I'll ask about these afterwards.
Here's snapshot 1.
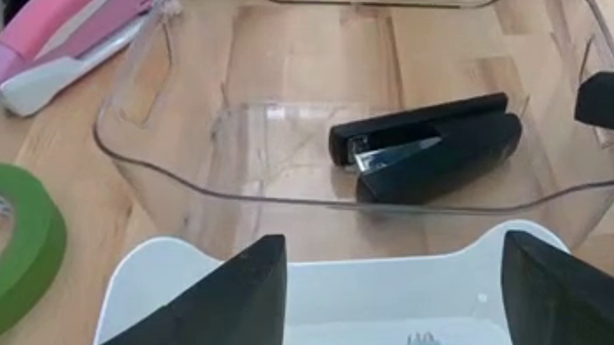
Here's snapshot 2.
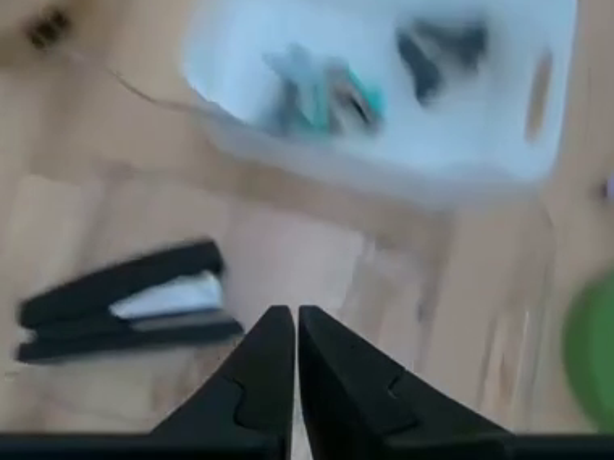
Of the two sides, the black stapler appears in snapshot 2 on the left.
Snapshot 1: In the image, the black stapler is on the right.
